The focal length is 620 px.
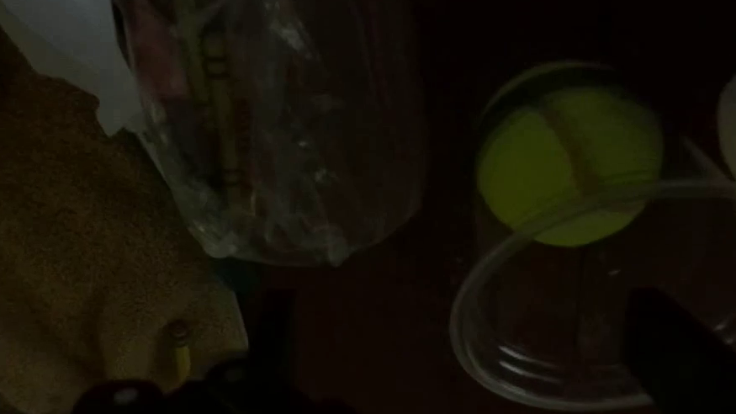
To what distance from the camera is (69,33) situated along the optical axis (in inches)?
6.83

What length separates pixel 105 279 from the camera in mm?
305

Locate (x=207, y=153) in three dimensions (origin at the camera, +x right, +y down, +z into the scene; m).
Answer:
(-0.061, -0.020, 0.234)

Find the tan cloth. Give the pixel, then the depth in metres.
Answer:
(40, 233), 0.281 metres

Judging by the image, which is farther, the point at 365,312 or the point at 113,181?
the point at 365,312

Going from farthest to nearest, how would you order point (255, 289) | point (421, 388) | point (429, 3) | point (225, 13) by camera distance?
point (421, 388) > point (255, 289) > point (429, 3) > point (225, 13)

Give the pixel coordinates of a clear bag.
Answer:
[308,130]

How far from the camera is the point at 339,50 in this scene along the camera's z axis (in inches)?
7.85

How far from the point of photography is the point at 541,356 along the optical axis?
0.205m

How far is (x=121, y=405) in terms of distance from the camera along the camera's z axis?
0.330 feet

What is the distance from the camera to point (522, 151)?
195 millimetres

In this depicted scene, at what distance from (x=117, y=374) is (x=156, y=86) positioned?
0.221 m

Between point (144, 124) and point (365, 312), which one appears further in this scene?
point (365, 312)

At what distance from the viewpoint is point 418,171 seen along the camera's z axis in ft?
0.840

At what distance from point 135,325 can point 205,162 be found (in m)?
0.130

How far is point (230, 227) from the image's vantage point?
0.818ft

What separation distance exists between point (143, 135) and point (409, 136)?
0.332ft

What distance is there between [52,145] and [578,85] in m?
0.202

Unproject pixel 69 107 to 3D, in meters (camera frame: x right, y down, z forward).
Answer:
(-0.115, -0.038, 0.234)
